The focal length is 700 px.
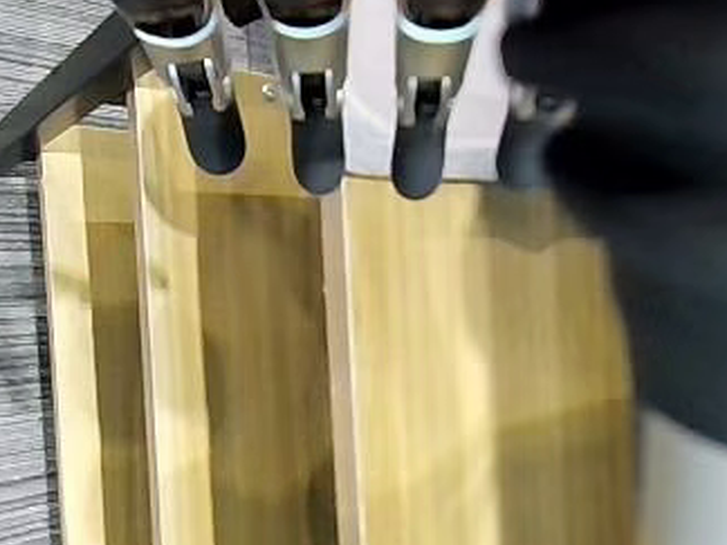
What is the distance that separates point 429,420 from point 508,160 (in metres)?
0.16

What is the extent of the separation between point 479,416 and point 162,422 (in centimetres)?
18.9

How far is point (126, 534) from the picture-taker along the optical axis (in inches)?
21.70

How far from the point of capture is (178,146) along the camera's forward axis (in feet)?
1.32

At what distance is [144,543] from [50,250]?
237mm

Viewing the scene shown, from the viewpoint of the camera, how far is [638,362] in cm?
6.0

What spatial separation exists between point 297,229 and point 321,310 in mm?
54

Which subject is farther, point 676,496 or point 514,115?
point 514,115

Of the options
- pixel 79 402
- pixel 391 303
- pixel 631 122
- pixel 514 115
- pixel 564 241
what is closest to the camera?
pixel 631 122

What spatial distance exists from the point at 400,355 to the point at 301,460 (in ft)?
0.62

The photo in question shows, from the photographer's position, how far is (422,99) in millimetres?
150

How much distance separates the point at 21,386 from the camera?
0.61m

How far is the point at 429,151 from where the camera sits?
0.17 metres

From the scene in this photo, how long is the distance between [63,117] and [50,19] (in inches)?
9.55

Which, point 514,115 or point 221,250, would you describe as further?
point 221,250

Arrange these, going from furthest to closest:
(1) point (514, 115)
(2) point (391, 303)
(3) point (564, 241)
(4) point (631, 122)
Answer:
1. (3) point (564, 241)
2. (2) point (391, 303)
3. (1) point (514, 115)
4. (4) point (631, 122)

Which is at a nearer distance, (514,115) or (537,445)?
(514,115)

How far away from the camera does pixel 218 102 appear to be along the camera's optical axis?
155mm

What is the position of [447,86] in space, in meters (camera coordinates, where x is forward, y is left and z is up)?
(0.145, -0.018, 0.038)

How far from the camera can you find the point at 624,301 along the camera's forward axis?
0.06 metres

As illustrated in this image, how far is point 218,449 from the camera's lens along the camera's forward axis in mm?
409

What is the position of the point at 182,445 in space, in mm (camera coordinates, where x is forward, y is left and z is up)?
(400, 101, -98)

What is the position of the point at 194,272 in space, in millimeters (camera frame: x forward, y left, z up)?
(406, 95, -1)
